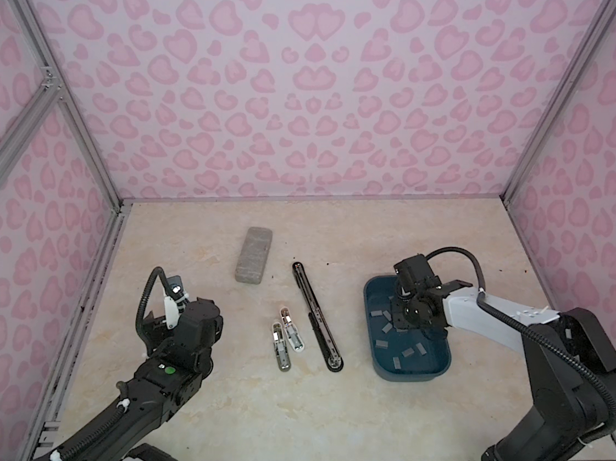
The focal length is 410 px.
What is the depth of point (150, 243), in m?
1.139
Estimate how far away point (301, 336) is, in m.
0.946
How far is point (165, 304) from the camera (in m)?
0.734
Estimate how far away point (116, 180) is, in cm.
121.6
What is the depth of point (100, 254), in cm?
116.8
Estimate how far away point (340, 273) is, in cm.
106.9
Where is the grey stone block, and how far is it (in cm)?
(252, 262), 105.1 cm
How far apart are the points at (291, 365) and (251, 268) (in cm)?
26.5
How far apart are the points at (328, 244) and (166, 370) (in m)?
0.616
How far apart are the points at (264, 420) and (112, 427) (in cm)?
40.0
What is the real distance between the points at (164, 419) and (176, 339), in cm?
11.5
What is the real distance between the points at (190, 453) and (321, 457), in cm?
25.5
